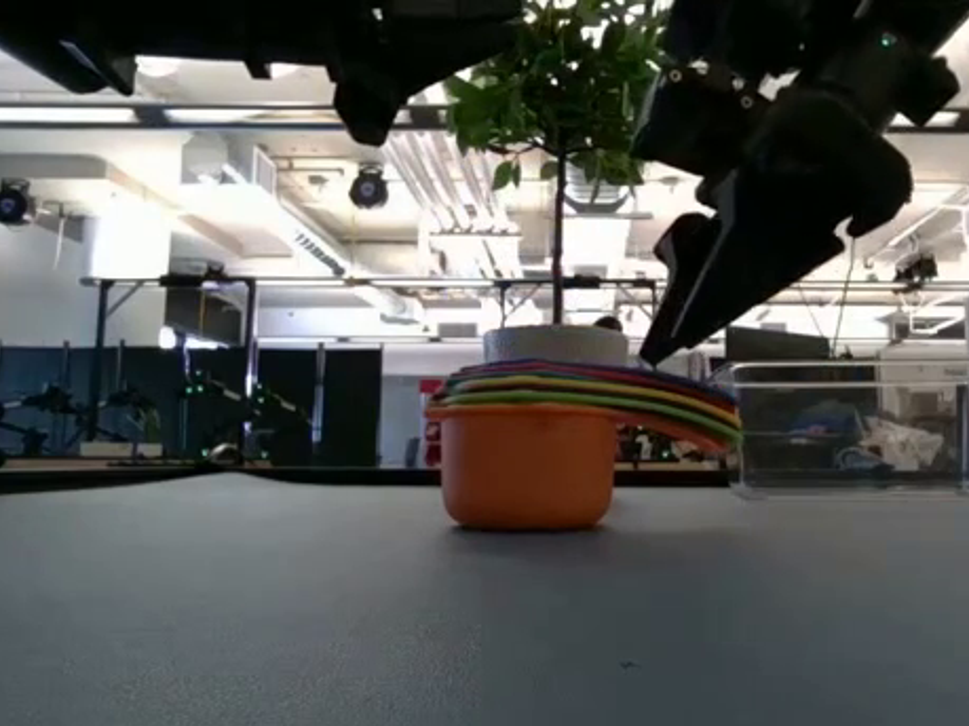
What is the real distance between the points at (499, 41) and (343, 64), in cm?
8.7
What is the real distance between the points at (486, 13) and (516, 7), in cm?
1.8
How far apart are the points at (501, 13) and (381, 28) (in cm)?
7.5
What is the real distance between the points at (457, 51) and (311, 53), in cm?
7.8
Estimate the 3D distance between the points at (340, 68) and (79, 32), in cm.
11.7
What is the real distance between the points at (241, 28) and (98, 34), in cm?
6.5
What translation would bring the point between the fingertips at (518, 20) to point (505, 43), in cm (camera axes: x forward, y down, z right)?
0.8, 0.9, -0.8
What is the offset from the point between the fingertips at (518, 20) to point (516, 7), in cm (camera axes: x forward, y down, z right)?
-1.5, 0.1, 0.0
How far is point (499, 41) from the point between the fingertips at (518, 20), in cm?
1.6
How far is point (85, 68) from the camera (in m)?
0.371
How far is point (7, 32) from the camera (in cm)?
33.5
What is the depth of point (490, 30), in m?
0.389
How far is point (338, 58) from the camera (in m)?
0.362
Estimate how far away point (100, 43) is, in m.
0.329
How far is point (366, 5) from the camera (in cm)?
35.9
